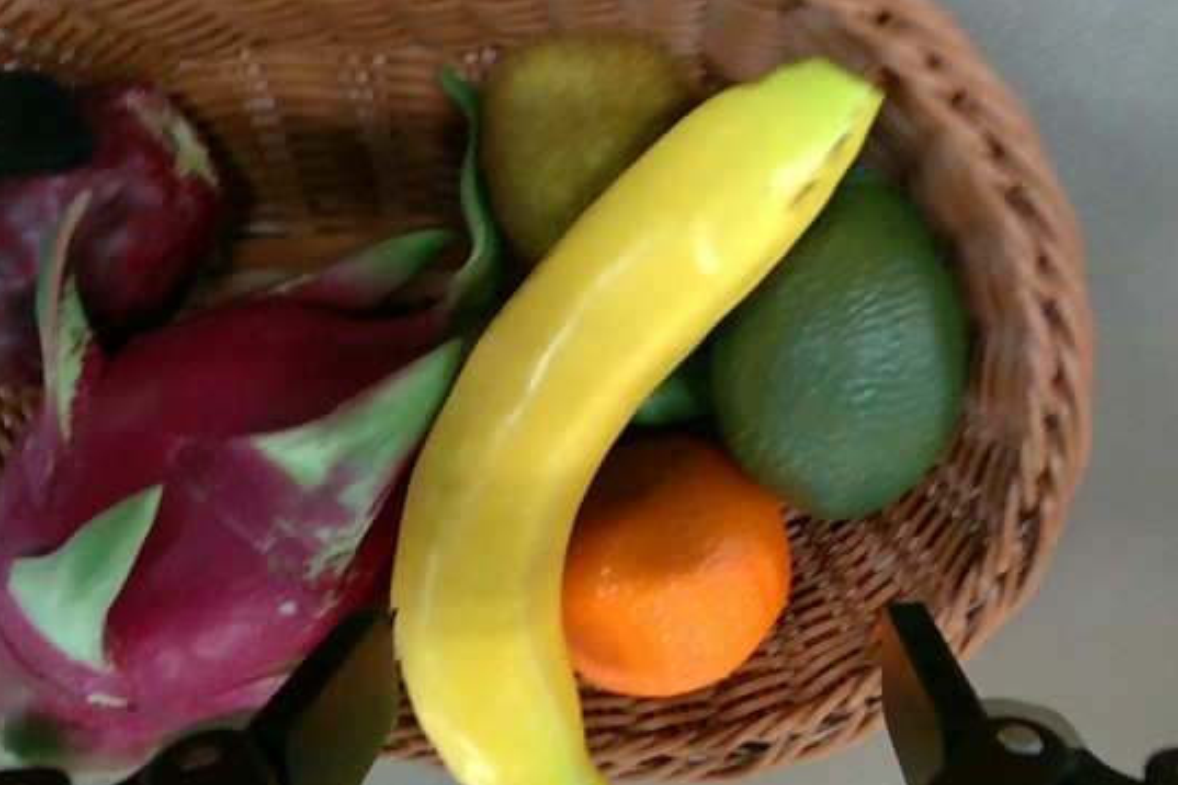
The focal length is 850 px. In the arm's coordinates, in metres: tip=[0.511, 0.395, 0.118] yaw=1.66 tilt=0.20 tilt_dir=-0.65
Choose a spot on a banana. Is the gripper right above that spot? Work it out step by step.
Banana: at (591, 441)
Going straight down, the gripper lands at: (683, 474)
Offset right in the image ≈ -0.016 m
Offset up in the image ≈ 0.022 m
Image right, in the arm's axes = (cos(yaw), sin(yaw)) = (cos(1.66), sin(1.66)) = (-0.089, 0.996)
Image up, in the arm's axes = (-sin(yaw), cos(yaw)) = (-0.996, -0.089)
Move = offset right * image right + offset up * image up = -0.016 * (-0.089, 0.996) + 0.022 * (-0.996, -0.089) = (-0.020, -0.018) m
New position = tip + move = (0.511, 0.395) + (-0.020, -0.018) = (0.491, 0.377) m
Distance to move = sqrt((-0.020)^2 + (-0.018)^2) = 0.027 m
Lined up (within 0.02 m)? 0.027 >= 0.02, so no
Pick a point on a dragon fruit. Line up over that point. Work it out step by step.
Dragon fruit: at (207, 487)
Going straight down, the gripper lands at: (683, 474)
Offset right in the image ≈ -0.104 m
Offset up in the image ≈ 0.012 m
Image right, in the arm's axes = (cos(yaw), sin(yaw)) = (cos(1.66), sin(1.66)) = (-0.089, 0.996)
Image up, in the arm's axes = (-sin(yaw), cos(yaw)) = (-0.996, -0.089)
Move = offset right * image right + offset up * image up = -0.104 * (-0.089, 0.996) + 0.012 * (-0.996, -0.089) = (-0.003, -0.105) m
New position = tip + move = (0.511, 0.395) + (-0.003, -0.105) = (0.508, 0.290) m
Distance to move = sqrt((-0.003)^2 + (-0.105)^2) = 0.105 m
Lined up to begin with (within 0.02 m)? 0.105 >= 0.02, so no
